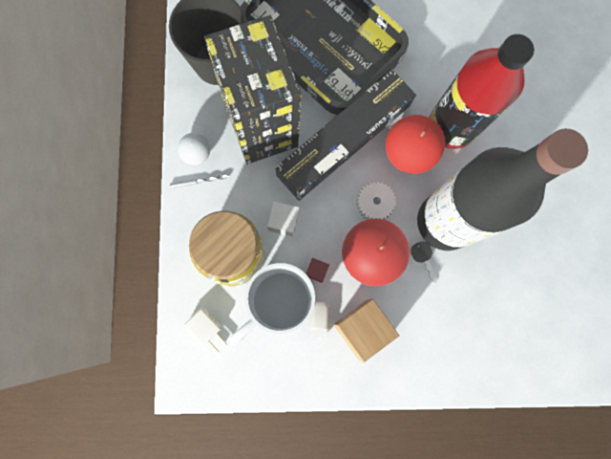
Q: distance camera point (250, 260)
A: 560 mm.
Q: Estimate how far from the lens the block at (317, 270) is.
A: 646 mm.
Q: Straight-line distance, the block at (317, 270) to the ball at (194, 148)?
A: 208 mm.
Q: Is point (553, 232) nearer the camera than point (81, 273), or is it the reverse?
A: Point (553, 232).
Q: Where along the depth axis is the key at (424, 257), counting from the camera?
A: 672 mm.
